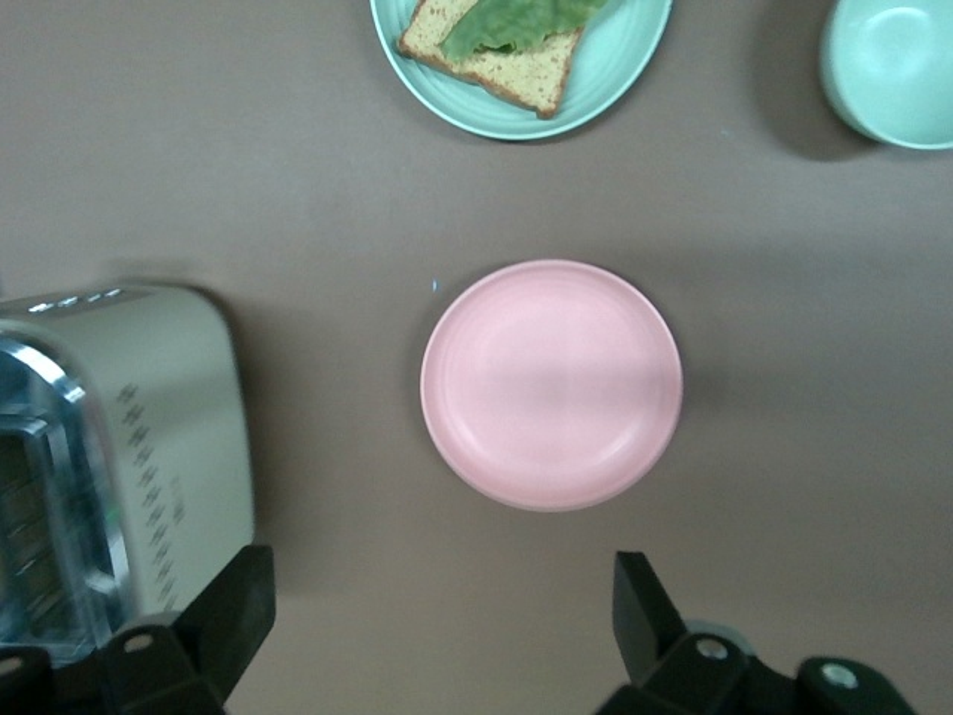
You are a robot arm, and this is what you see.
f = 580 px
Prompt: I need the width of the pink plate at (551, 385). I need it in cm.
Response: Around 20.3 centimeters

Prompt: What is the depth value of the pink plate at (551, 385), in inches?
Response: Around 18.3 inches

